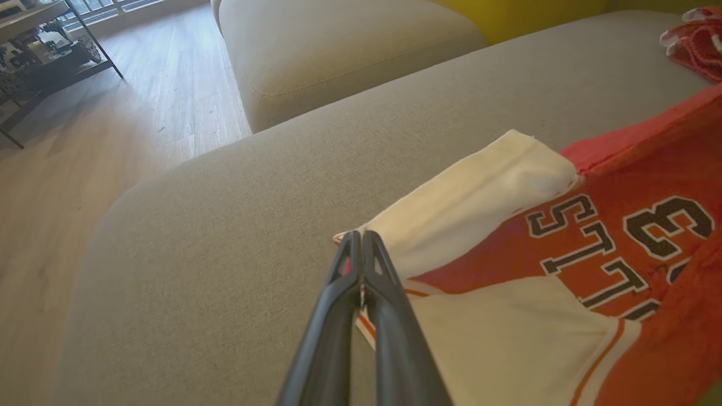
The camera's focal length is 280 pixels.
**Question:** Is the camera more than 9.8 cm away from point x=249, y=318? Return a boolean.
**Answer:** True

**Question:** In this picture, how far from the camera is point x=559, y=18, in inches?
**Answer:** Estimated at 24.1 in.

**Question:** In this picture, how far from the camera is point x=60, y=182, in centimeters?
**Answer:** Looks like 107.1 cm.

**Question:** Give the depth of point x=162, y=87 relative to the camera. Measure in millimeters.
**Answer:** Depth: 1502 mm.

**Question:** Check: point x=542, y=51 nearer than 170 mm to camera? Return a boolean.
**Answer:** False

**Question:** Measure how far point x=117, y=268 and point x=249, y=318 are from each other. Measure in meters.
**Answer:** Estimated: 0.181 m.

